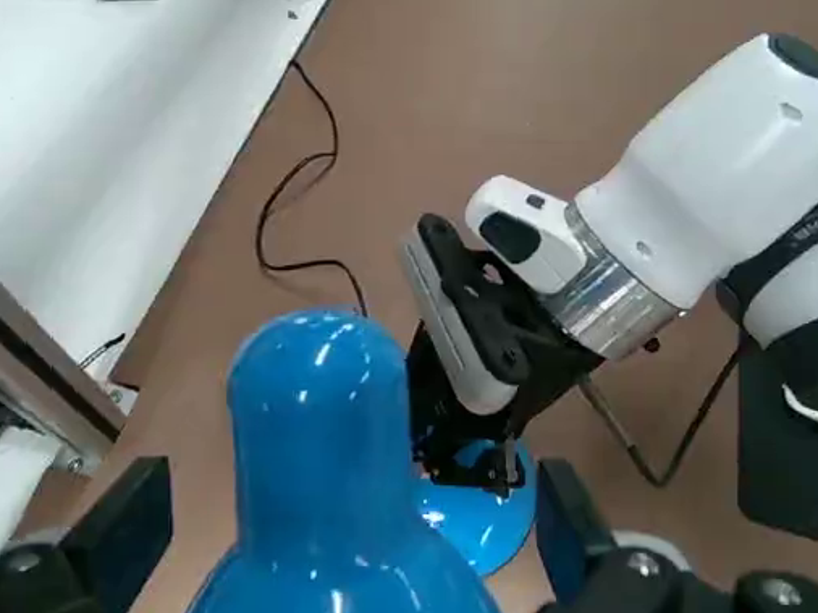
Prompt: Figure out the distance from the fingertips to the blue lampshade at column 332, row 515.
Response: The blue lampshade at column 332, row 515 is 20 mm away.

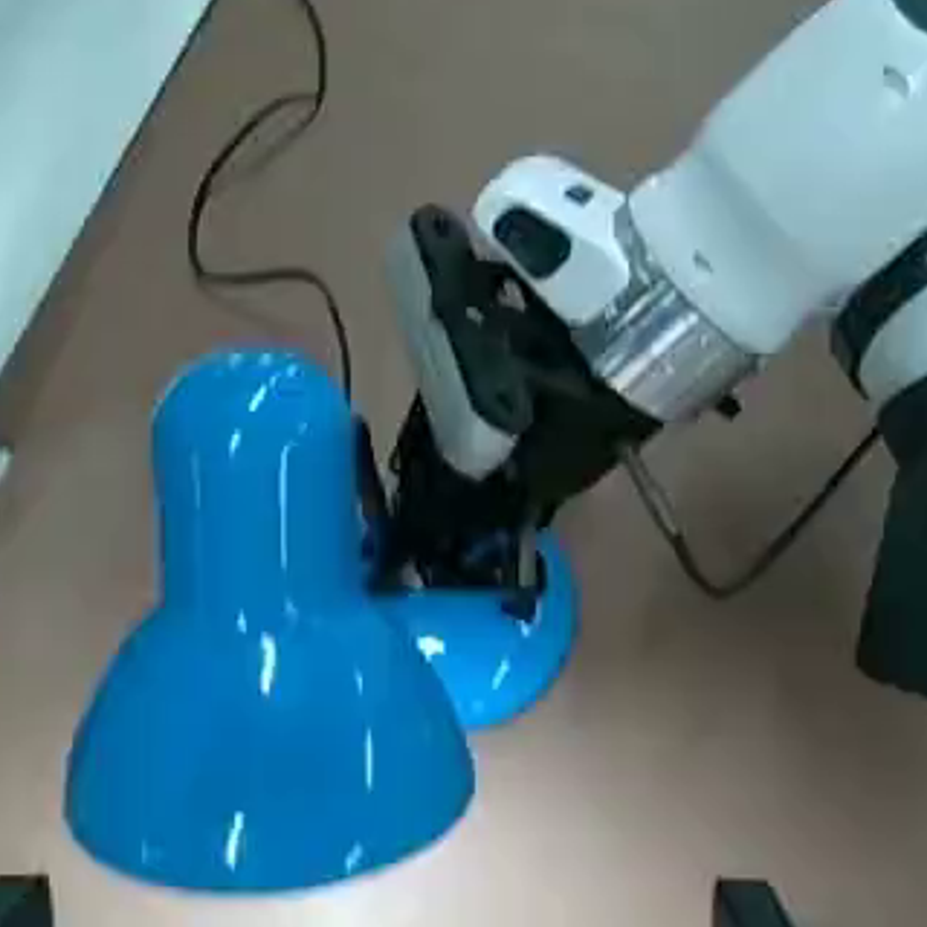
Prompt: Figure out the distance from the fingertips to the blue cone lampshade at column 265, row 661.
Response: The blue cone lampshade at column 265, row 661 is 141 mm away.

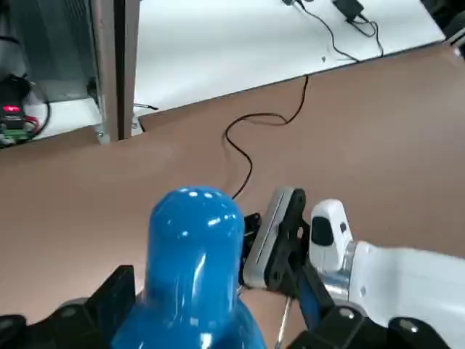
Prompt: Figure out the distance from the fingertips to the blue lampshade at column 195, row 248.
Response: The blue lampshade at column 195, row 248 is 32 mm away.

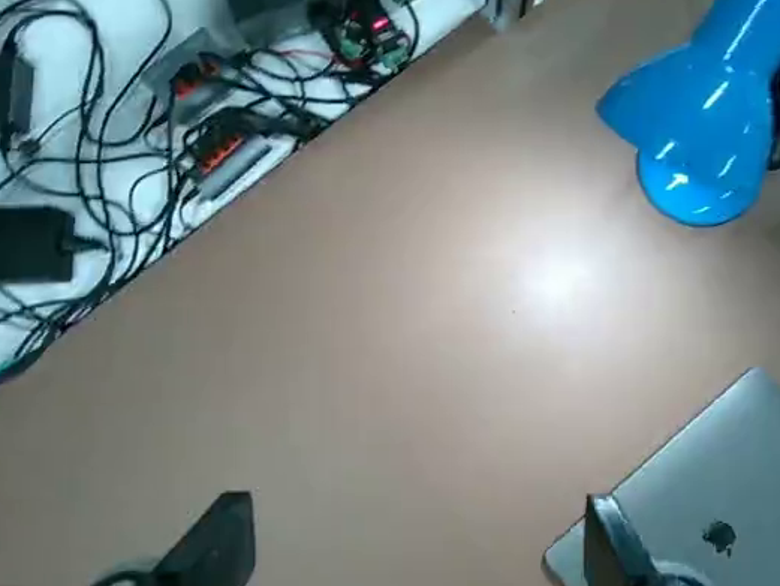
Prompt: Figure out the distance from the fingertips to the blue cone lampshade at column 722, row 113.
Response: The blue cone lampshade at column 722, row 113 is 287 mm away.

